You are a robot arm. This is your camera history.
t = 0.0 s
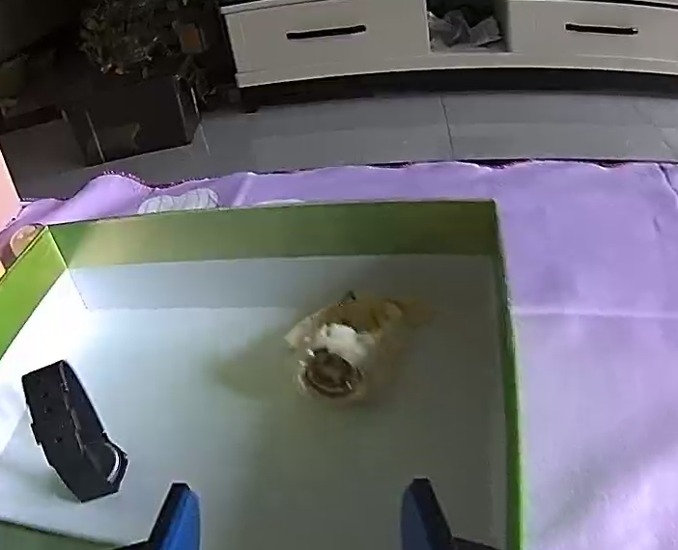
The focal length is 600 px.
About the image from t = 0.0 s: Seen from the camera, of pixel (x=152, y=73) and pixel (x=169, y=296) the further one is pixel (x=152, y=73).
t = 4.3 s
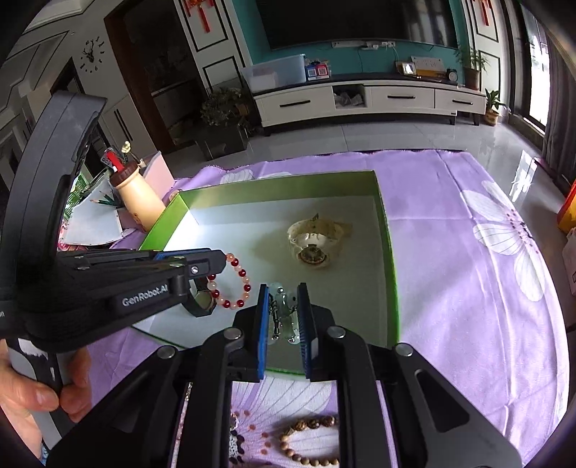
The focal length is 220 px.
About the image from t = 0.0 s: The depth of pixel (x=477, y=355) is thirty-one centimetres.
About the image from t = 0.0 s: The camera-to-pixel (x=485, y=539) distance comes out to twenty-two centimetres.
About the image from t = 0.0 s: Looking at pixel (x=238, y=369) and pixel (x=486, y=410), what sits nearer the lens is pixel (x=486, y=410).
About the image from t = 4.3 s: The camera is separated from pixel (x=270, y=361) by eighteen centimetres.
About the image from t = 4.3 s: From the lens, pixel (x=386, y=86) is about one hundred twenty-five centimetres away.
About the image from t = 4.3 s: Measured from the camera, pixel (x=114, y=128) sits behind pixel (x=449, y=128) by sixty-eight centimetres.
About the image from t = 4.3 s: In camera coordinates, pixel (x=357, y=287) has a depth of twenty-one centimetres.
